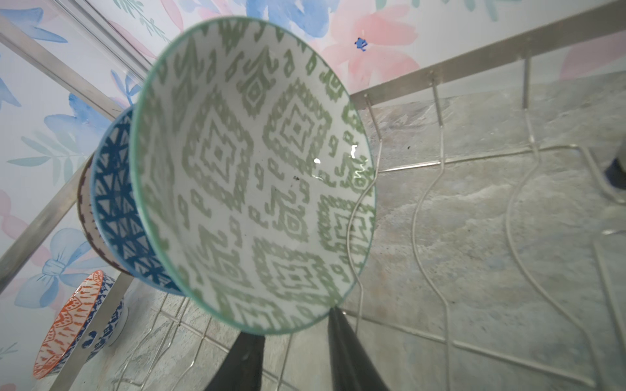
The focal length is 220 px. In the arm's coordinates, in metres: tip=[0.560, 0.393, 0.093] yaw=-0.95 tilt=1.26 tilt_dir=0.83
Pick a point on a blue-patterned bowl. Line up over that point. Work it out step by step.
Blue-patterned bowl: at (115, 203)
Where the gripper would land: (293, 320)
Error right in the picture: about -0.054 m
Error up in the picture: about 0.039 m
Picture right, in the arm's axes = (cos(yaw), sin(yaw)) = (cos(-0.95), sin(-0.95)) = (0.582, -0.813)
Picture up, in the arm's axes = (-sin(yaw), cos(yaw)) = (0.813, 0.582)
Move = error right * picture right + error up * picture up = -0.054 * (0.582, -0.813) + 0.039 * (0.813, 0.582) = (0.000, 0.067) m
New position = tip + move = (0.560, 0.393) + (0.000, 0.067) = (0.560, 0.460) m
Length of the move = sqrt(0.000^2 + 0.067^2) = 0.067 m
Lined up already (within 0.02 m)? 0.067 >= 0.02, so no
